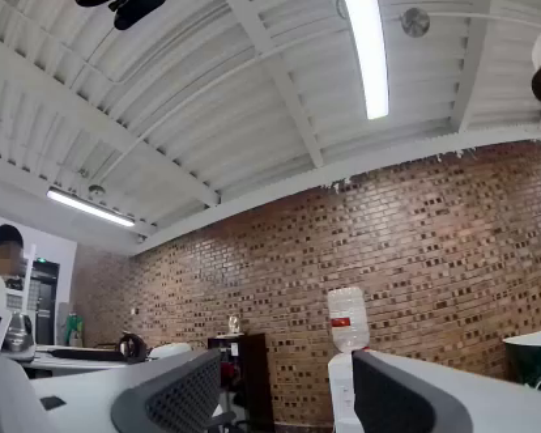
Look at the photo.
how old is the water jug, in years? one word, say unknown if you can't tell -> Unknown
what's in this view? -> A room with a brick wall, a ribbed ceiling with long lights, a water jug on a stand, a dark cabinet and some tables, with dark gripper fingers at the bottom edge.
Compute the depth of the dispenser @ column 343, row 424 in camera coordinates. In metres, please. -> Around 0.7 m
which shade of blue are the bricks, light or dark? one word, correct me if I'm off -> Brown
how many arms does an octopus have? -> An octopus has eight arms.
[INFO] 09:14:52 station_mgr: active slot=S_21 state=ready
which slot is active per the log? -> The active slot is S_21.
